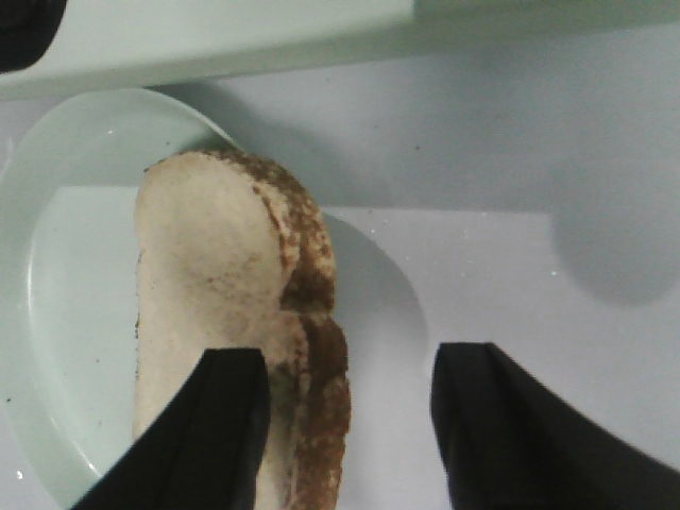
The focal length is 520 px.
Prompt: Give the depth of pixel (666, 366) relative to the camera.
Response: That's 5.4 inches.

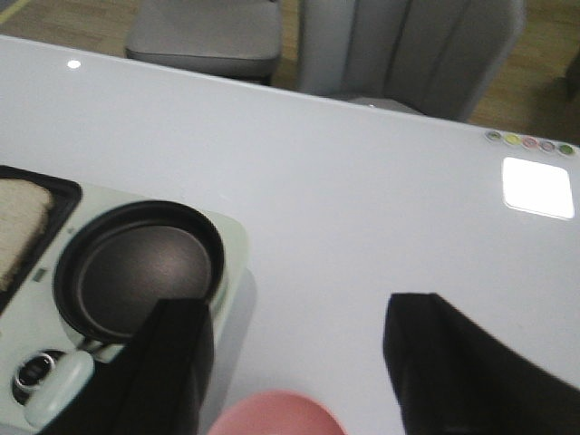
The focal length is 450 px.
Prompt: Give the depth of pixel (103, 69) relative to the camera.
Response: That's 29.3 inches.

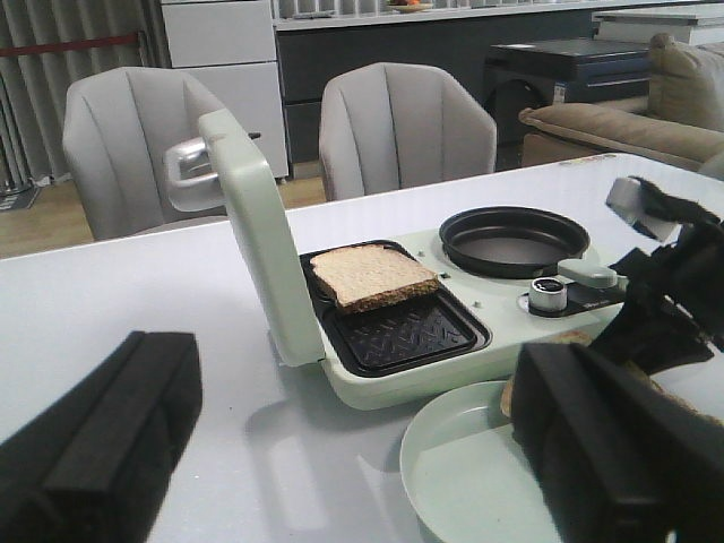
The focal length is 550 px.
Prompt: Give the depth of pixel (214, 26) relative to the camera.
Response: That's 117.7 inches.

